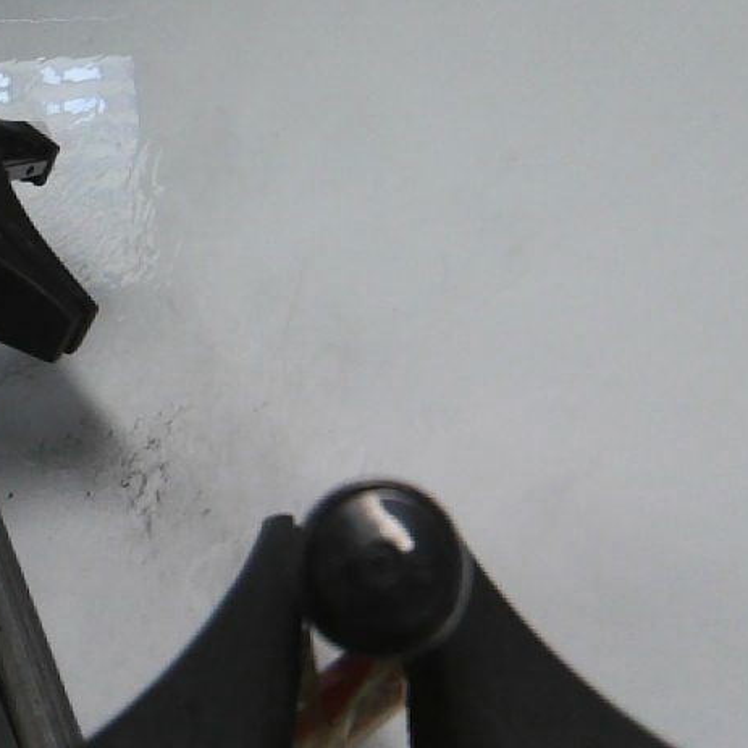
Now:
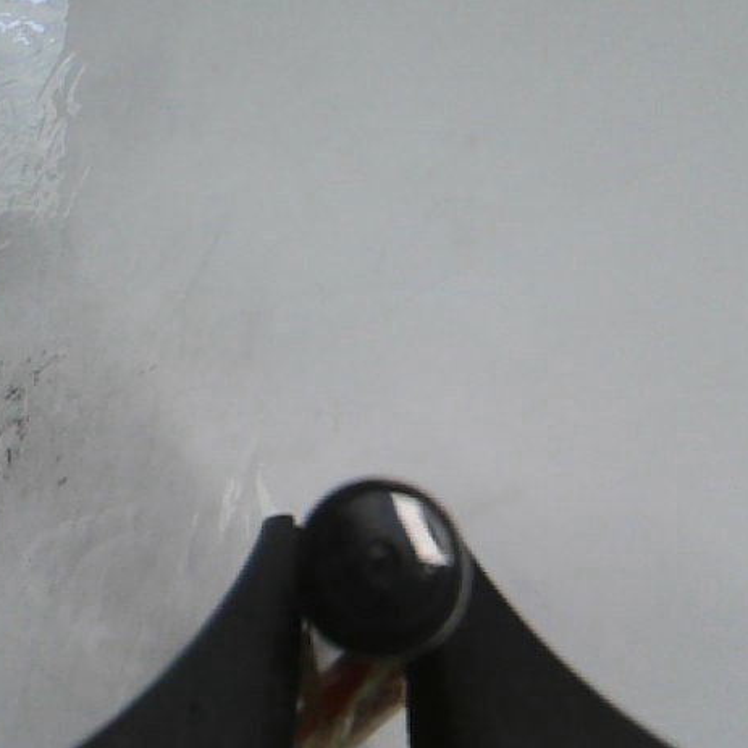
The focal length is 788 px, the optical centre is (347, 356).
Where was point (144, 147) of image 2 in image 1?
[225, 214]
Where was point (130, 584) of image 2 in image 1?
hidden
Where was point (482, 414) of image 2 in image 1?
[555, 400]
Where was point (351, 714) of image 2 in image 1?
on the gripper
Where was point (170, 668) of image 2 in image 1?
on the gripper
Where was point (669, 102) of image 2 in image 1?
[684, 95]
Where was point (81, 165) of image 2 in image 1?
[174, 238]
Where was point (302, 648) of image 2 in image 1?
on the gripper
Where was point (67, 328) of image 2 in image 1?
[186, 382]
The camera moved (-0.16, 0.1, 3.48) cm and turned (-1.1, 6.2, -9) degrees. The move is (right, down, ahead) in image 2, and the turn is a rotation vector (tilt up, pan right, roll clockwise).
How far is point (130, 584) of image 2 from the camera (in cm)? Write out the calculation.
Match in image 1: hidden, so can't triangulate
Depth ≈ 22.2 cm
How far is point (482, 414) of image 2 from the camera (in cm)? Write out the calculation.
Match in image 1: (555, 400)
Lens distortion: small
With the camera's turn undone = (555, 400) rotated by (1.1, -6.2, 9) degrees = (458, 409)
Disparity in x = 458 − 482 = -24 px
Pixels from centre = 458 − 347 = 111 px
Depth = (focal length × move right − pixels from centre × move ahead) ÷ disparity = (788 × (-0.16) − 111 × 3.48) ÷ (-24) = (-126.08 − 386.28) ÷ (-24) = -512.36 ÷ (-24) = 21.3 cm
